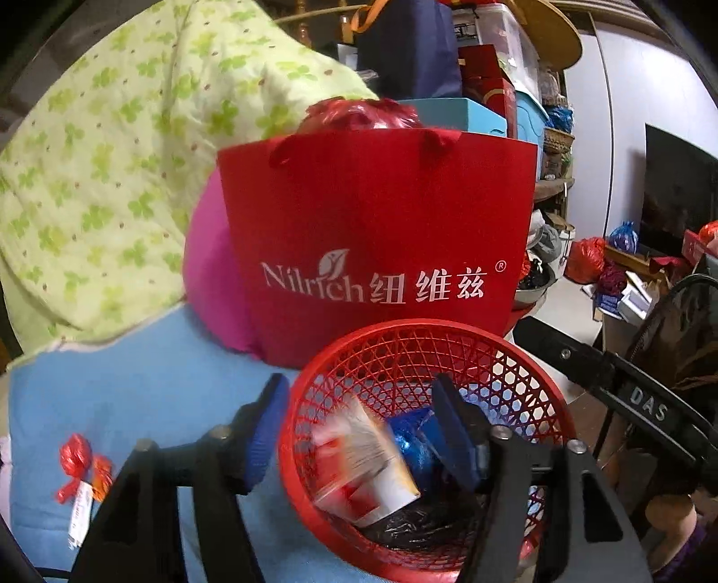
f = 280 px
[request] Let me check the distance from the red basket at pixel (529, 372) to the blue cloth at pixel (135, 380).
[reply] 0.626 m
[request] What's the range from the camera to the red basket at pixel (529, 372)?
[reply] 0.225 m
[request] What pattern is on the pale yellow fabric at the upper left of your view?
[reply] Green leaf or flower shapes
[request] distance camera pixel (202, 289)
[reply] 0.437 m
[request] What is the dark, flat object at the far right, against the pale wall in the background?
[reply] A screen, probably a TV
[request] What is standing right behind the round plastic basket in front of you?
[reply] A large red bag
